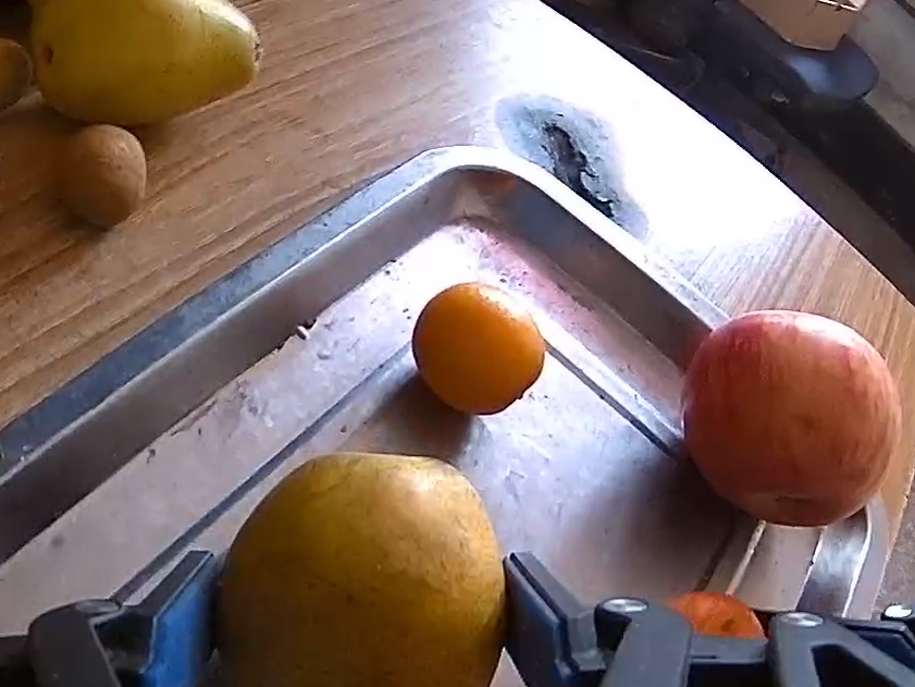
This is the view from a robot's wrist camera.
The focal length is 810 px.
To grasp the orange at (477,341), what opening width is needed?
3.4cm
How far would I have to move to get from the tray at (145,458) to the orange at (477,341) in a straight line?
8.6cm
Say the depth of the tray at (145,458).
18.6cm
